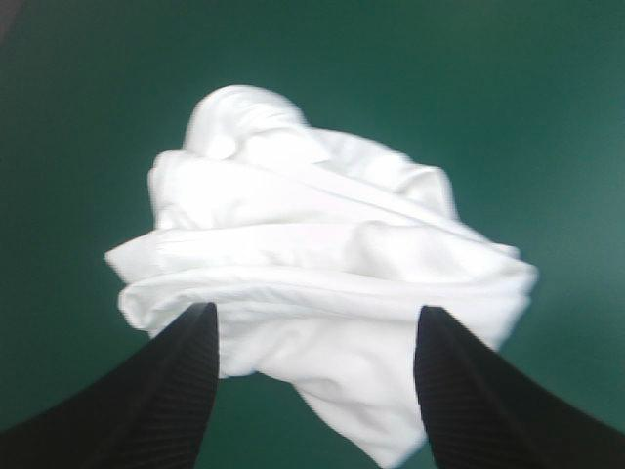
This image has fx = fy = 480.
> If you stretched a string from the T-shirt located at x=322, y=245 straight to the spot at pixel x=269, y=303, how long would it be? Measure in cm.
4.7 cm
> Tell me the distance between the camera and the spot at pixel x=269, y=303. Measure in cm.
28.3 cm
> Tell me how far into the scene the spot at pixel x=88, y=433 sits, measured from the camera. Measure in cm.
6.6 cm
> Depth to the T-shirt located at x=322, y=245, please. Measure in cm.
27.6 cm
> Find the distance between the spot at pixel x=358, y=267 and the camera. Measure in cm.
27.0 cm
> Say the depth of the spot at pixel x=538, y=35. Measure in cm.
25.2 cm
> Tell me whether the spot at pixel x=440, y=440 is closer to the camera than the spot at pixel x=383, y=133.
yes
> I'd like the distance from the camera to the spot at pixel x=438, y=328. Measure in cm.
10.4 cm
